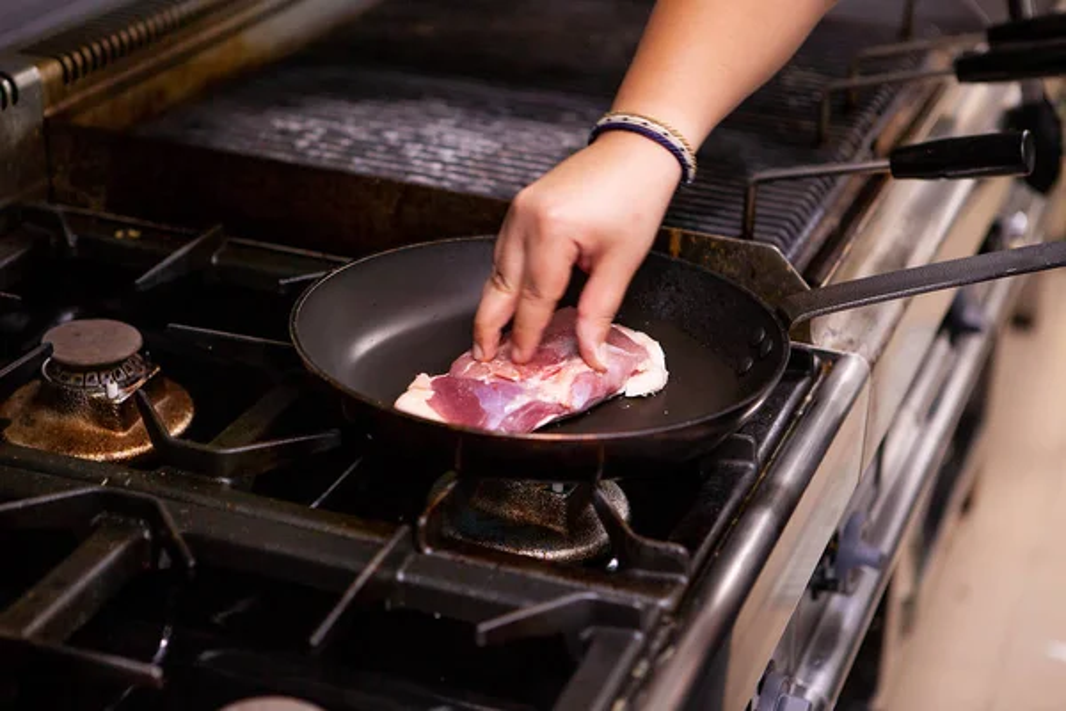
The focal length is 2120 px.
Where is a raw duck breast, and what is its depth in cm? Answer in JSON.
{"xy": [535, 383], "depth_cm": 119.9}
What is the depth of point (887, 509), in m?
1.52
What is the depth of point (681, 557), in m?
1.07
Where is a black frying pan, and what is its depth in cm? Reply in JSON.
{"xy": [660, 301], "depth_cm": 130.9}
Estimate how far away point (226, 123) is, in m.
1.54
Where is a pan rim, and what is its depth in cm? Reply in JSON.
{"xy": [535, 438], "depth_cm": 107.5}
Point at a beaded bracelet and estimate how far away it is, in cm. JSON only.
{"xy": [654, 135], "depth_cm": 123.0}
